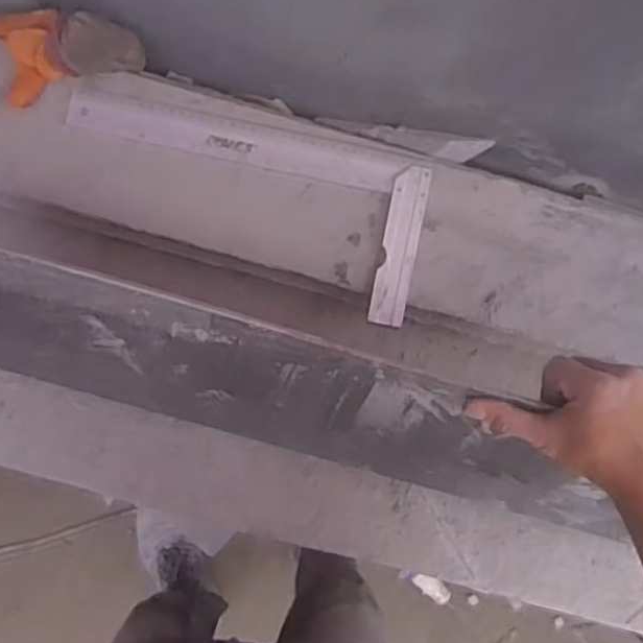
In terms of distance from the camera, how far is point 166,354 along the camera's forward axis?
0.599 meters

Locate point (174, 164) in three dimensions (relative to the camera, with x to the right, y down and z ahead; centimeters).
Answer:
(-14.5, -15.2, 70.8)

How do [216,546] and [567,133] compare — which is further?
[216,546]

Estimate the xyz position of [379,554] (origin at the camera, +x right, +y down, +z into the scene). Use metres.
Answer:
(0.062, 0.253, 0.749)

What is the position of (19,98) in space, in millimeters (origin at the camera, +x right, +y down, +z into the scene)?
(-292, -213, 695)

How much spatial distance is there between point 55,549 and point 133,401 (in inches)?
36.74

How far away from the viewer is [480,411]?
21.74 inches

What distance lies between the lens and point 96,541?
1.449 meters

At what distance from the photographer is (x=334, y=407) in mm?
608

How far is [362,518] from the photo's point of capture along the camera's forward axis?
75.6cm

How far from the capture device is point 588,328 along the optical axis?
2.415 ft

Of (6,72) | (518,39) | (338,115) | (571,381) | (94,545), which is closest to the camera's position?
(571,381)

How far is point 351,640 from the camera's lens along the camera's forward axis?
2.576 ft

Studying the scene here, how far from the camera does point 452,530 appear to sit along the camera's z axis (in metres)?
0.764

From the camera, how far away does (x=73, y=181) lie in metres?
0.706

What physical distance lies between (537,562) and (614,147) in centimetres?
43.9

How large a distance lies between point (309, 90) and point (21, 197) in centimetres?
31.0

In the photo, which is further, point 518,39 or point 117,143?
point 117,143

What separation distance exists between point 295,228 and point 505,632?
1191mm

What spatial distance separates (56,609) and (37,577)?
8.0 cm

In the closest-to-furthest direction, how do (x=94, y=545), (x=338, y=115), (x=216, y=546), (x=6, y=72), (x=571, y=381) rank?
(x=571, y=381) → (x=6, y=72) → (x=338, y=115) → (x=216, y=546) → (x=94, y=545)

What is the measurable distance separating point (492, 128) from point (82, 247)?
0.428m

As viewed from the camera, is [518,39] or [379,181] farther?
[379,181]
